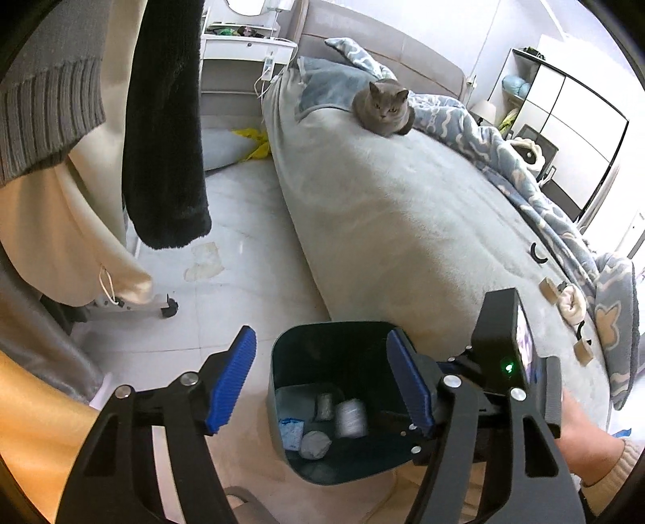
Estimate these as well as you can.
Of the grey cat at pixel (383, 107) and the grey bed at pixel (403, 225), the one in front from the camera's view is the grey bed.
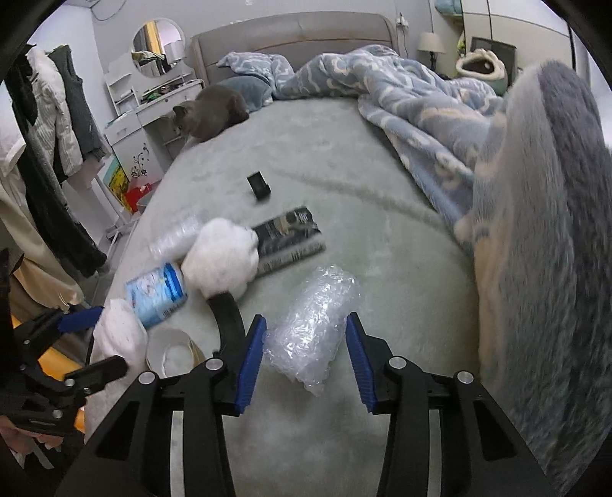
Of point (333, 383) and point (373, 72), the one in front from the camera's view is point (333, 383).
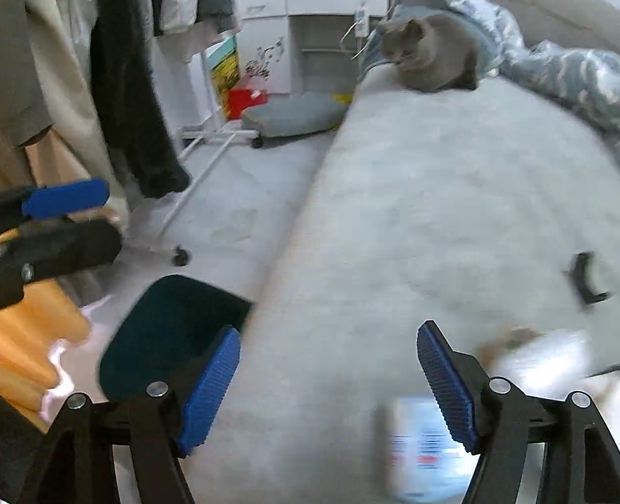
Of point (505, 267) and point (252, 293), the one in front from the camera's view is point (505, 267).
